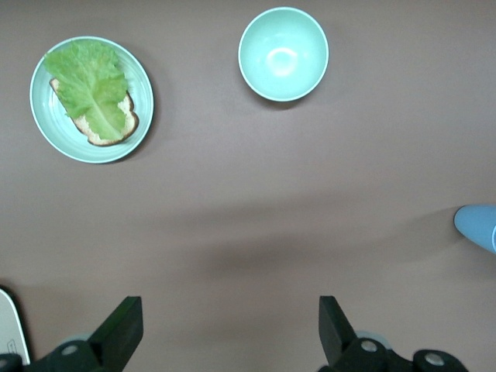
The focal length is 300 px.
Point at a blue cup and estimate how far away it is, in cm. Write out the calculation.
Location: (476, 218)
Edges: (475, 204), (475, 242)
Apparent size = 242 - 204 = 38 px
True size ≈ 6.6 cm
Distance = focal length × true size / apparent size = 300 × 6.6 / 38 = 52.1 cm
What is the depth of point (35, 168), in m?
0.523
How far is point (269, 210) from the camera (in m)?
0.534
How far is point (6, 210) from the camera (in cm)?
53.2
